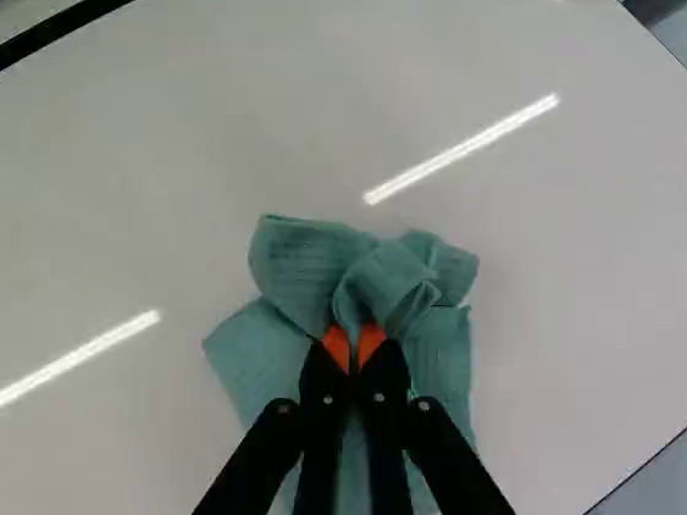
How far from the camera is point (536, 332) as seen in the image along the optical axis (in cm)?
21.0

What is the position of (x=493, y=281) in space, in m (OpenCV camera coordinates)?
(0.118, 0.019, 0.223)

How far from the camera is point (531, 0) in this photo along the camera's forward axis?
0.996 feet

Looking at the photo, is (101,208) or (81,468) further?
(101,208)

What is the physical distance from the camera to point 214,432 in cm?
20.0

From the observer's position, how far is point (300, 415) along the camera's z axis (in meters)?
0.116

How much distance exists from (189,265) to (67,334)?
0.343 ft

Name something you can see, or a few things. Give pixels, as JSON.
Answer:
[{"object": "soft blue-green cloth towel", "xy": [298, 266]}]

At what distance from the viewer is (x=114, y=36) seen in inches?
12.19

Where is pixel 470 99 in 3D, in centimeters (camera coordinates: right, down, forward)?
(11.5, -14.3, 27.2)

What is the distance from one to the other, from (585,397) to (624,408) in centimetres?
2.9

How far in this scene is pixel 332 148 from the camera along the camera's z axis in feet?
0.866

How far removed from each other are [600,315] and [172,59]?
438 millimetres

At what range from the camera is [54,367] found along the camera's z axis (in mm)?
216

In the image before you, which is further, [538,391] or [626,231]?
[626,231]

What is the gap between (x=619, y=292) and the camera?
0.706 feet

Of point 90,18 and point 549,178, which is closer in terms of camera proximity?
point 549,178

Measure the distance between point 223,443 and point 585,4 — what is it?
524mm
